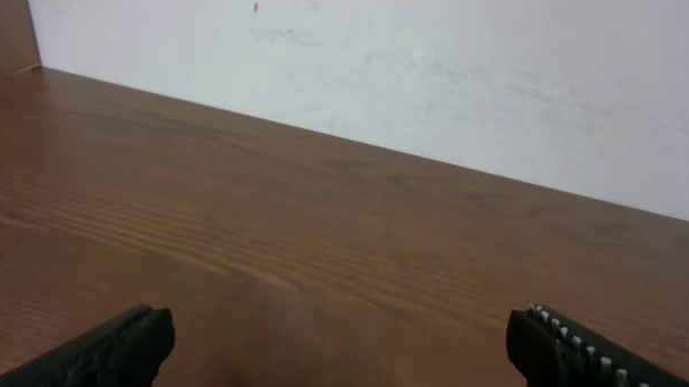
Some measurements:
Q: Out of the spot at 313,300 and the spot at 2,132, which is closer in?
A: The nearer one is the spot at 313,300.
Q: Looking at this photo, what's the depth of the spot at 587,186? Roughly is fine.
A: It's roughly 623 millimeters from the lens.
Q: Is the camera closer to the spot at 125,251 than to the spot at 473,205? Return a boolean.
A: True
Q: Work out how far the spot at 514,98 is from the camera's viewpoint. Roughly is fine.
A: Looks like 562 millimeters.
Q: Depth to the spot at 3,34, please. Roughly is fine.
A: I'd say 539 millimeters.
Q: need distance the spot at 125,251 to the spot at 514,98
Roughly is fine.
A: ~548 millimeters
